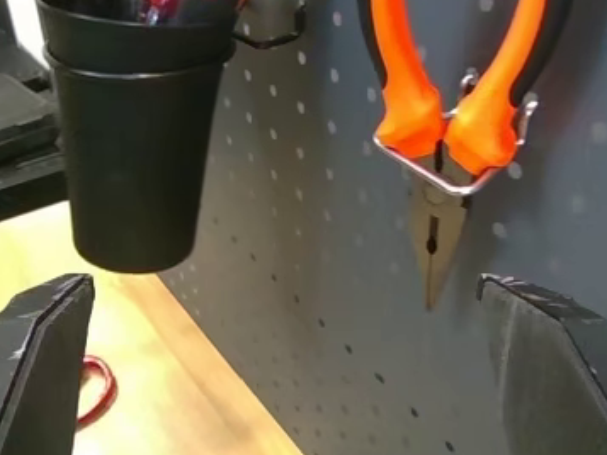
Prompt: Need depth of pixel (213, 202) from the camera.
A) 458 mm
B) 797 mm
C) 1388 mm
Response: A

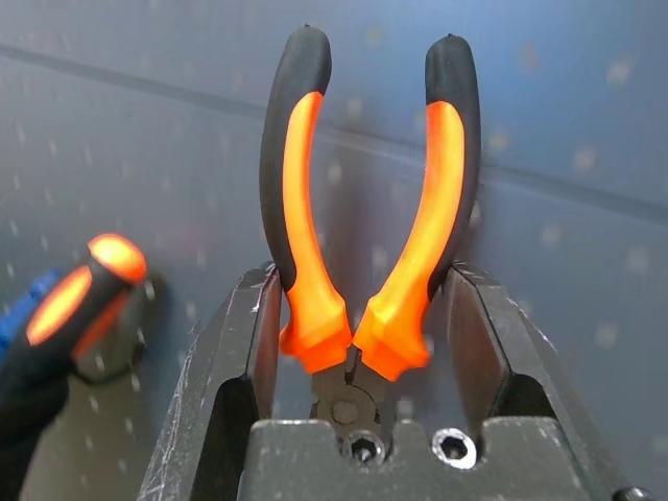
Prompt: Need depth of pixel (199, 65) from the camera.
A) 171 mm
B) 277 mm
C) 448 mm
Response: A

